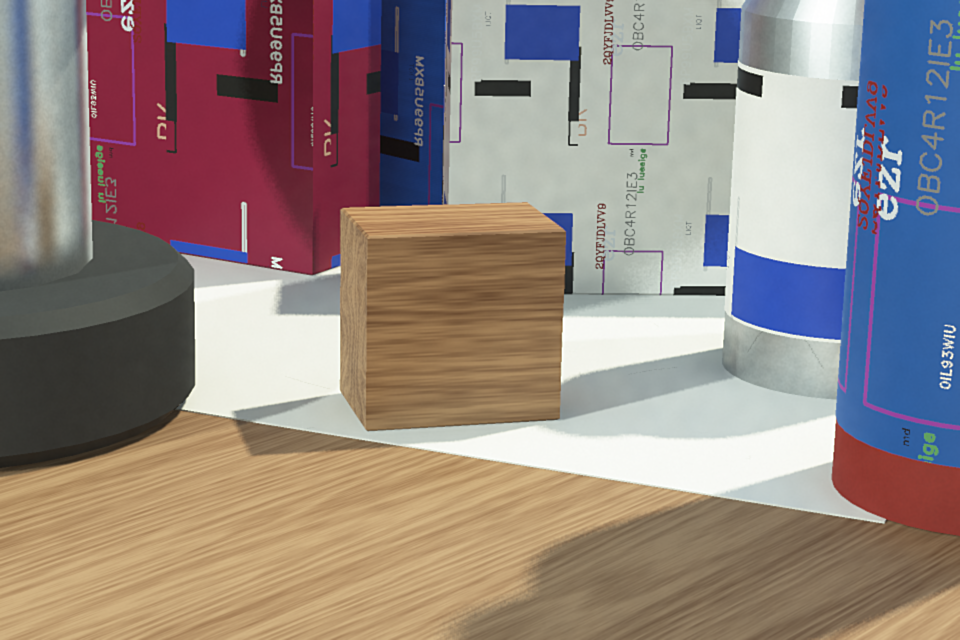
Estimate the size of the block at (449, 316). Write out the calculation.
Physical size ≈ 5.6 cm
Endpoints: (340, 316), (562, 316)
Size in pixels = 562 − 340 = 222 px
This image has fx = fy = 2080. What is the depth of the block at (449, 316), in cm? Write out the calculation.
Distance from the camera = focal length × physical size / size in pixels = 2080 × 5.6 / 222 = 52.5 cm
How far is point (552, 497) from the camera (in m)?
0.458
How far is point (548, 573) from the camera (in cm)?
41.5
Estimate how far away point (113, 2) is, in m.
0.661
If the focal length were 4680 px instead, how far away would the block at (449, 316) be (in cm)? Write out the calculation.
Distance from the camera = focal length × physical size / size in pixels = 4680 × 5.6 / 222 = 118.1 cm
